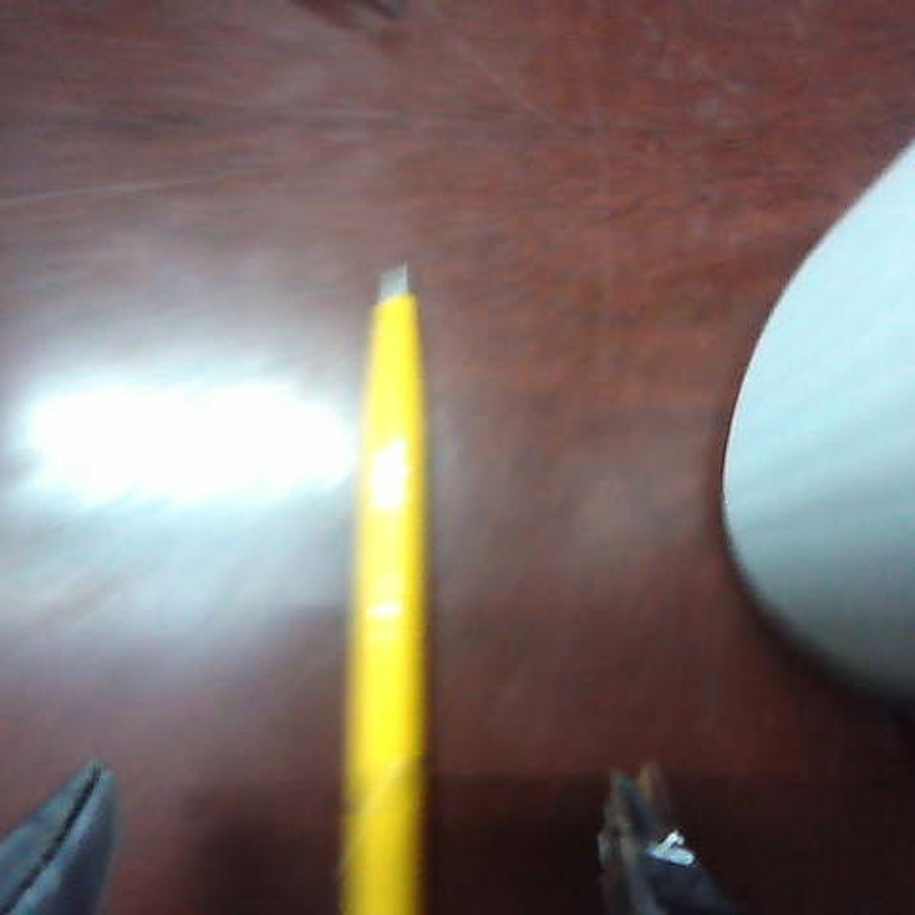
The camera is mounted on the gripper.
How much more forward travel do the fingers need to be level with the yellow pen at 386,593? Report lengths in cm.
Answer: 3.8
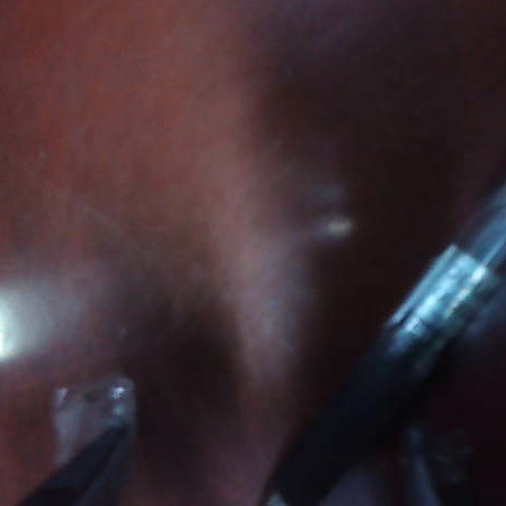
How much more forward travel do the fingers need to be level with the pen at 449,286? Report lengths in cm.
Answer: 1.1
